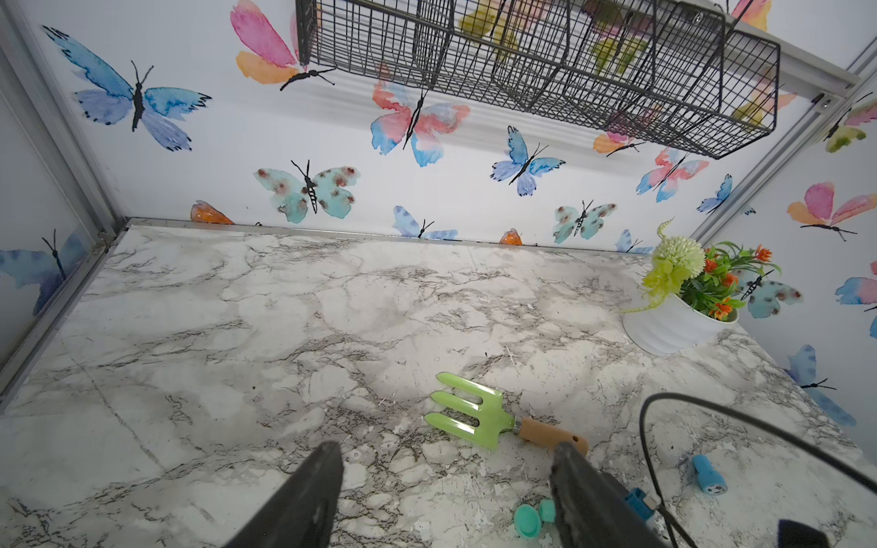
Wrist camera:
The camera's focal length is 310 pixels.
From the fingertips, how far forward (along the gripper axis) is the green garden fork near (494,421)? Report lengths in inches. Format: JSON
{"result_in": 7.7}
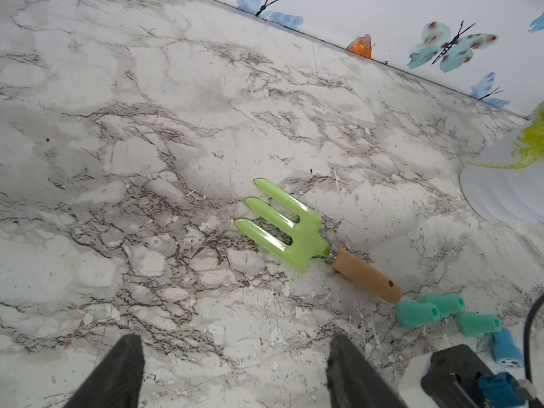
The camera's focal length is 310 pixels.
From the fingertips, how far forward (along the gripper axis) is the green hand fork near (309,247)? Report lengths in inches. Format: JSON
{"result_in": 7.9}
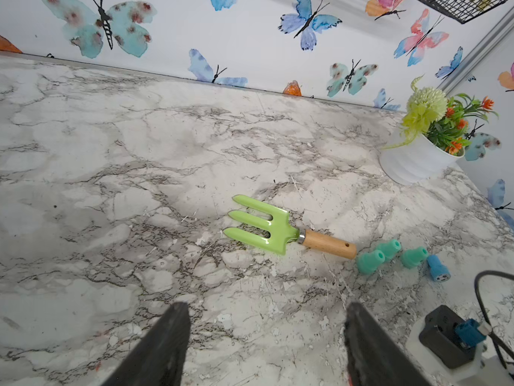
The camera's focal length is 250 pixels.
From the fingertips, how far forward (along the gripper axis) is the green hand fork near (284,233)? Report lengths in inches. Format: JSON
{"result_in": 8.6}
